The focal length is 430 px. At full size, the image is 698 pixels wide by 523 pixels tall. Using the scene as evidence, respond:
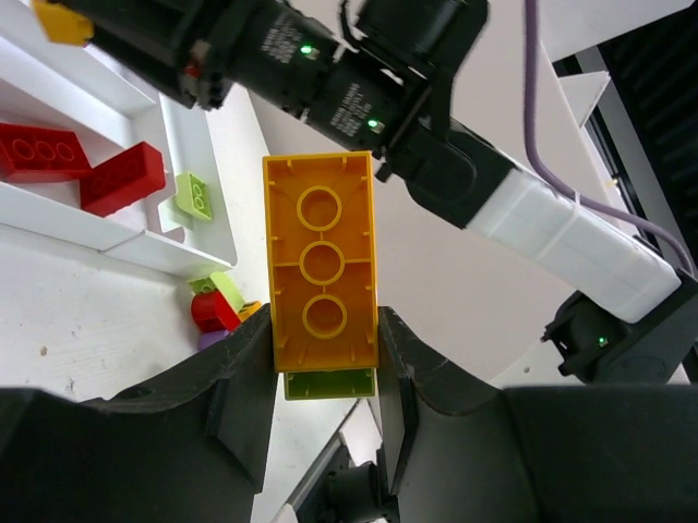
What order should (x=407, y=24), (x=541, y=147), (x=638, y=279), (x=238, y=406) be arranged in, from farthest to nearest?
1. (x=541, y=147)
2. (x=638, y=279)
3. (x=407, y=24)
4. (x=238, y=406)

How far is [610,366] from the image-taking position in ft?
1.180

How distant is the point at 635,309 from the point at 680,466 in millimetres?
381

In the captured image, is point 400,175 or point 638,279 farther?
point 638,279

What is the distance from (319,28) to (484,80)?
24.01 inches

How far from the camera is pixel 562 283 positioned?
0.745 metres

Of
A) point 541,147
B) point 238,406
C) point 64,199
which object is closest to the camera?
point 238,406

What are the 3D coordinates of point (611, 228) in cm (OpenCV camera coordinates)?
(19.9, -3.0, 32.4)

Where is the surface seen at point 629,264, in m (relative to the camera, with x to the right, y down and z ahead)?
(0.218, -0.003, 0.331)

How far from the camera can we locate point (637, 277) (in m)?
0.334

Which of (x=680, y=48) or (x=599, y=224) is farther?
(x=680, y=48)

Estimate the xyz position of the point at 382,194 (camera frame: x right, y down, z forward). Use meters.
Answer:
(0.060, -0.141, 0.822)

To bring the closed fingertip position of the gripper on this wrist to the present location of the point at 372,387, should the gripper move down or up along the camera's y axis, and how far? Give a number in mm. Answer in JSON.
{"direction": "down", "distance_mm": 22}

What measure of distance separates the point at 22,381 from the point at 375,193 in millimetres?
666

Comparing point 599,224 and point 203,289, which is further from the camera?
point 203,289

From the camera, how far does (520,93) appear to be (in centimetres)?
76.0

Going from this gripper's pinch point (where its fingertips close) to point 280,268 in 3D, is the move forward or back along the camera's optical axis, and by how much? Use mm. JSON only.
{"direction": "back", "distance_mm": 20}

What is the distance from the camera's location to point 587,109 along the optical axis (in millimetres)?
1357

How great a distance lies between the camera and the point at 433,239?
31.42 inches

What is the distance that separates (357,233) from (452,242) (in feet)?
2.257

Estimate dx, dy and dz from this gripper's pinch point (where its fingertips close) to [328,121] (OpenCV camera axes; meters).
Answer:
(-0.009, -0.111, 0.127)

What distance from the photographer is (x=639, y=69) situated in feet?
9.050

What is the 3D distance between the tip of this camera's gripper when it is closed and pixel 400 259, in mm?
671

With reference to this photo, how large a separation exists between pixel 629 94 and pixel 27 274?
356.2 cm

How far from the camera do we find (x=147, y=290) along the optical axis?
360 millimetres

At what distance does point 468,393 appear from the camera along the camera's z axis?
0.074 metres

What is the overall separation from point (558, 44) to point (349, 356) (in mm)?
1397
